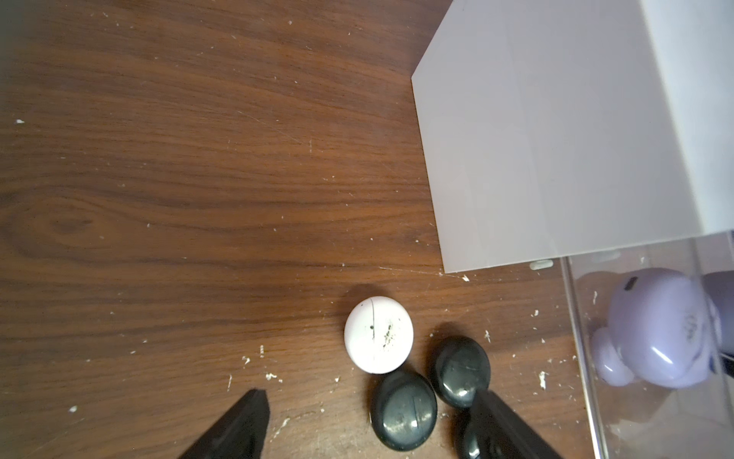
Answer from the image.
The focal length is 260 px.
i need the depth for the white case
About 17 cm.

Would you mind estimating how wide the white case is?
About 5 cm.

